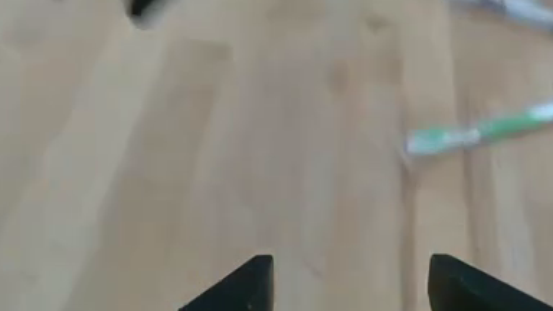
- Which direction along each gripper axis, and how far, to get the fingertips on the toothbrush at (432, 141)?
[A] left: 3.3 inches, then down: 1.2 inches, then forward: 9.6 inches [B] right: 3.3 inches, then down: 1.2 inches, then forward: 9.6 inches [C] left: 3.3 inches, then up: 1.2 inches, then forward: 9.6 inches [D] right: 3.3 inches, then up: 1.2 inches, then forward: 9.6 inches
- B
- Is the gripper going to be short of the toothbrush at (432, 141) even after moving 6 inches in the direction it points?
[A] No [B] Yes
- B
